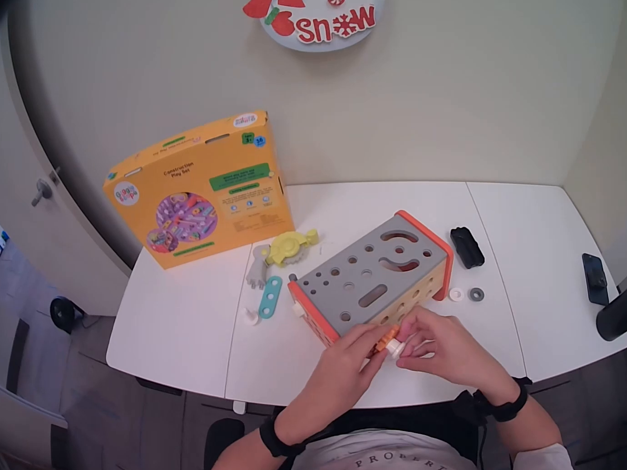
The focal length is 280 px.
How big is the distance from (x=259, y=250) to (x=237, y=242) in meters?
0.096

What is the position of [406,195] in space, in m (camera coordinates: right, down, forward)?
(0.245, -0.107, 0.708)

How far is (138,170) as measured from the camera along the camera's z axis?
0.495m

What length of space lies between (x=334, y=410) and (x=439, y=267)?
285 millimetres

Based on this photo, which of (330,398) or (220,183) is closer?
(330,398)

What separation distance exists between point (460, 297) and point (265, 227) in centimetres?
48.1

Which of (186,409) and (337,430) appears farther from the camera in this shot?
(186,409)

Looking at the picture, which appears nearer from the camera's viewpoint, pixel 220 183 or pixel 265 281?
pixel 220 183

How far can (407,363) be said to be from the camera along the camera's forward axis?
333mm

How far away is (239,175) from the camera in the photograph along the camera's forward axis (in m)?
0.566

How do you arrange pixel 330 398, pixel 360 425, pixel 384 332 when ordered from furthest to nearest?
pixel 360 425
pixel 384 332
pixel 330 398

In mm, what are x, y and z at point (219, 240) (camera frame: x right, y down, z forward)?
(-243, 12, 688)

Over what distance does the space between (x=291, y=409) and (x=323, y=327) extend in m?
0.129

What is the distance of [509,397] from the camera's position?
0.241 meters

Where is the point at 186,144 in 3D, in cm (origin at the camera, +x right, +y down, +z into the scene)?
(-25.9, -17.7, 49.7)

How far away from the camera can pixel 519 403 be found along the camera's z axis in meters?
0.236

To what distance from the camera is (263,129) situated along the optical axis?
508 mm

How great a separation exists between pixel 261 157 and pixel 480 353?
0.504 metres

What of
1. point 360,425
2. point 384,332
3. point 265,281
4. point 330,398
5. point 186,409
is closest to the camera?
point 330,398

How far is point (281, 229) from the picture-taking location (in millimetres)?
689

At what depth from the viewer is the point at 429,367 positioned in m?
0.303

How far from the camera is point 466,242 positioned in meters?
0.586

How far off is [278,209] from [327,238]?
14.7 centimetres
